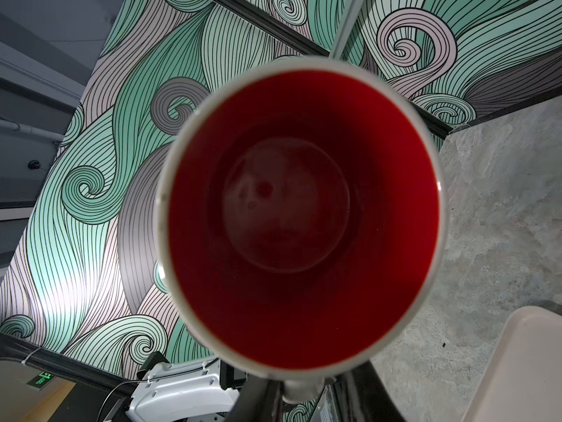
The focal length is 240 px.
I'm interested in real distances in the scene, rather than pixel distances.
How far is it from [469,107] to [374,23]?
30.7cm

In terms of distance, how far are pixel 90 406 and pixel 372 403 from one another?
1.03 m

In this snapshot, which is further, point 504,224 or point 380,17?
point 380,17

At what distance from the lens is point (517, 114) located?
415mm

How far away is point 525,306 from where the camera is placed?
26.8cm

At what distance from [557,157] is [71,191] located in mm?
1056

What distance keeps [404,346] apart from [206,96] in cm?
75.9

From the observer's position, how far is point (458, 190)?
19.53 inches

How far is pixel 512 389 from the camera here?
25.9 centimetres

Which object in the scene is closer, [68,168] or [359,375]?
[359,375]

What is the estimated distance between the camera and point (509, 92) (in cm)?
43.7

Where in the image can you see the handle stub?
[302,391]

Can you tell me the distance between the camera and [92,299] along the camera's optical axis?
736mm

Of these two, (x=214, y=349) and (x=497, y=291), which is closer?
(x=214, y=349)

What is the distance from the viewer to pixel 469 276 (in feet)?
1.25

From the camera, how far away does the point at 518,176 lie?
0.36 meters

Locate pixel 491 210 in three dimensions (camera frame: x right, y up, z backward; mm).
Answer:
(387, 1, -390)

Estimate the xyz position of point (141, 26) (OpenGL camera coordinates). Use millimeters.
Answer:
(-363, 457, -677)
